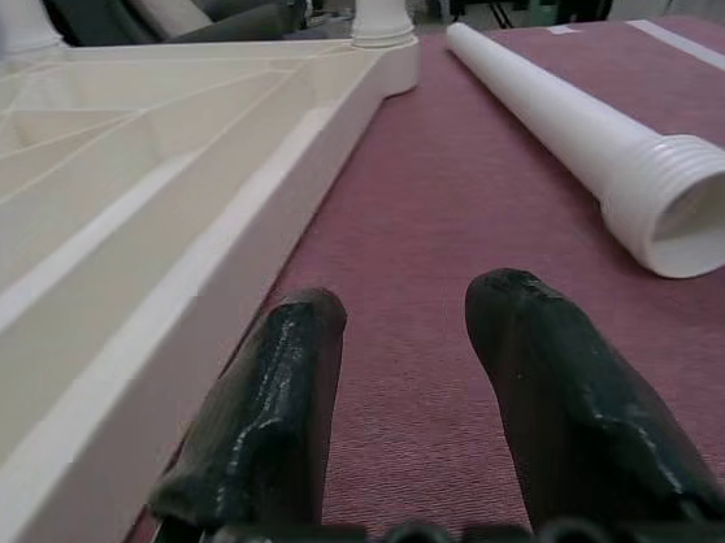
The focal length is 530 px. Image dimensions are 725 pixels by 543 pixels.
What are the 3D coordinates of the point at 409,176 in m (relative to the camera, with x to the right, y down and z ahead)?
(0.028, -0.055, 0.305)

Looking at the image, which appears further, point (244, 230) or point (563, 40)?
point (563, 40)

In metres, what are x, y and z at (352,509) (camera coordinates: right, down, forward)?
(-0.003, 0.064, 0.142)

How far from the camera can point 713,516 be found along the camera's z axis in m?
0.062

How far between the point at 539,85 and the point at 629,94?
12.4cm

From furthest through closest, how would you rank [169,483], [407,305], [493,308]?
1. [407,305]
2. [493,308]
3. [169,483]

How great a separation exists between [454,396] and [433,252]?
8.5 centimetres

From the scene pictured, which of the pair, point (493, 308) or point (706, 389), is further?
point (706, 389)

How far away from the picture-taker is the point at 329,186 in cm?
28.8

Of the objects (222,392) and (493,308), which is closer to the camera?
(222,392)

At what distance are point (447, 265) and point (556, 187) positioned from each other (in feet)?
0.299

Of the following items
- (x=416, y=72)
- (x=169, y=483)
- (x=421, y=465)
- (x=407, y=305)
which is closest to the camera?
(x=169, y=483)

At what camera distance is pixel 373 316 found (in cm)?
20.6

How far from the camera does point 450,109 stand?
401 millimetres

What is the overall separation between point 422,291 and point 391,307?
16mm

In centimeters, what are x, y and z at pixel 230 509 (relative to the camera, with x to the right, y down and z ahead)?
(-1.6, 2.8, 6.3)

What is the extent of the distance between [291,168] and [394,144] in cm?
13.4

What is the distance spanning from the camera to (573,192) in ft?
0.882

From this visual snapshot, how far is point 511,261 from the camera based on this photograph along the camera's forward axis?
0.740ft

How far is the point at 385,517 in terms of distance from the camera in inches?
5.49

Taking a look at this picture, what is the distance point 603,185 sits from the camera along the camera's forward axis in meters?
0.224

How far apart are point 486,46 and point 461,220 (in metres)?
0.232

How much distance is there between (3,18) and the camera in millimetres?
475
